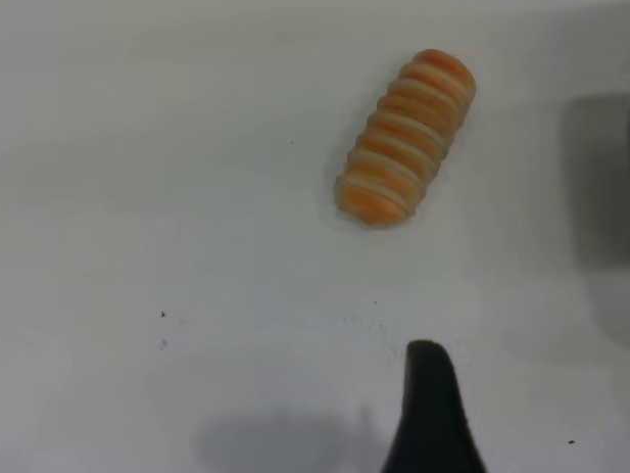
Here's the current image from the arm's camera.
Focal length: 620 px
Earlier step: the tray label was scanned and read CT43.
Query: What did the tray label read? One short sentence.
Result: The tray label read CT43.
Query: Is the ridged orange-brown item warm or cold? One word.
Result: Unknown
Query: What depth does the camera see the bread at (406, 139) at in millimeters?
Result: ~453 mm.
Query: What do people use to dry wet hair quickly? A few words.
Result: A hair dryer
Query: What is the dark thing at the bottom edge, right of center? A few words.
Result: Probably a gripper finger
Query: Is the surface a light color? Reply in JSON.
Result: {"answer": "yes"}
